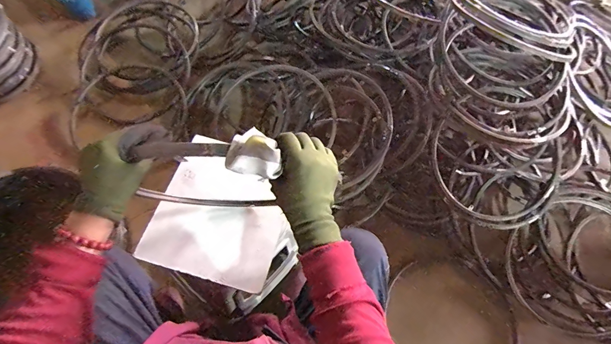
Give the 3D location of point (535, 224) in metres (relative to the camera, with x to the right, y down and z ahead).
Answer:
(0.760, 0.175, 1.090)

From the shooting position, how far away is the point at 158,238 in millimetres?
727

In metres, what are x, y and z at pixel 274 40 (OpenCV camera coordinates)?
(-0.128, -0.546, 1.369)

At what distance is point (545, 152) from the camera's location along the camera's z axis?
100.5 cm

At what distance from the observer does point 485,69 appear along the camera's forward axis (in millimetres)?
1139

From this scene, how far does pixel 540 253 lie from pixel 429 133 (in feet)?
1.750

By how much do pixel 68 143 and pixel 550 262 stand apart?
174.7 centimetres

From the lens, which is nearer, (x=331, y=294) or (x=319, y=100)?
(x=331, y=294)

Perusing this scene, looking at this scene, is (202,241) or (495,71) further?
(495,71)

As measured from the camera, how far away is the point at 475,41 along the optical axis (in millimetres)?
1105

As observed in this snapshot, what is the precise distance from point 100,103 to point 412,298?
1.306 m

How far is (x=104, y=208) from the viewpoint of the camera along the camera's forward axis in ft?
1.299

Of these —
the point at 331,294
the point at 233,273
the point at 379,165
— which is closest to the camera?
the point at 331,294

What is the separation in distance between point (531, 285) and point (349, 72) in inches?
35.14

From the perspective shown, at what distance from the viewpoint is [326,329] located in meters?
0.348

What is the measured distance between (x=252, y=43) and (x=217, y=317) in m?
1.042

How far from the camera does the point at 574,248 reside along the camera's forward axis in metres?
1.031

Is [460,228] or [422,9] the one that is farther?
[422,9]

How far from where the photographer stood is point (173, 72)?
129.3cm

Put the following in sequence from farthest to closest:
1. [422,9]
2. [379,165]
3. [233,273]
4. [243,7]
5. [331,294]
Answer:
[243,7]
[422,9]
[379,165]
[233,273]
[331,294]

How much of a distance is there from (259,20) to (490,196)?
1.120 m

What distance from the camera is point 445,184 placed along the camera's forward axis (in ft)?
3.412

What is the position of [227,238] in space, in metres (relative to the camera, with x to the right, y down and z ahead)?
(-0.175, 0.148, 0.738)
